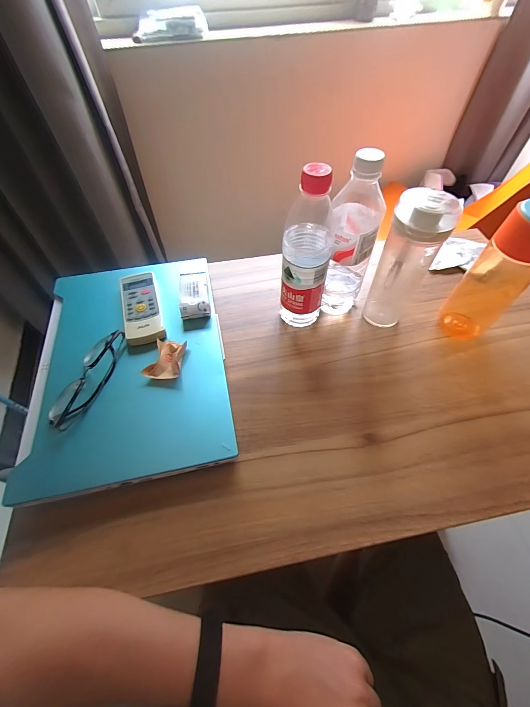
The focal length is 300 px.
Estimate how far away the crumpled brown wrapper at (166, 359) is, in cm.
41.2
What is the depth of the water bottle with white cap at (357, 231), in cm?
41.3
